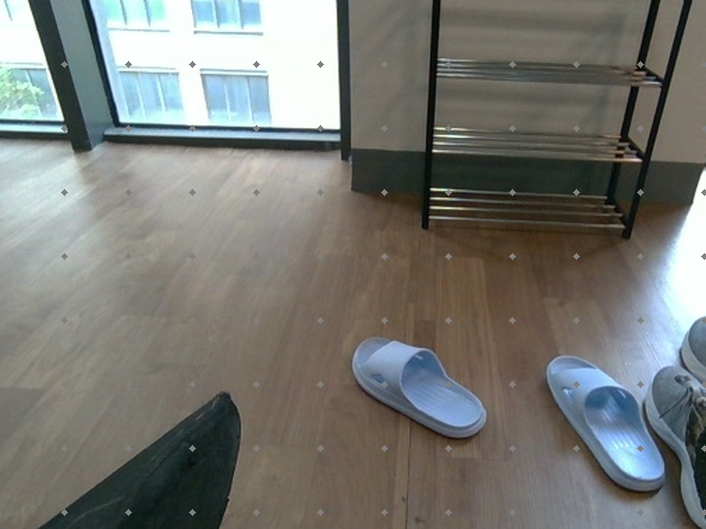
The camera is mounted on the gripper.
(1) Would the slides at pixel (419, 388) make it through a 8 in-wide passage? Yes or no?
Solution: yes
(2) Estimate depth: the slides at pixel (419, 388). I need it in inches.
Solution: 32.1 in
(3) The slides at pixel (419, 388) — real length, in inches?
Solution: 9.1 in
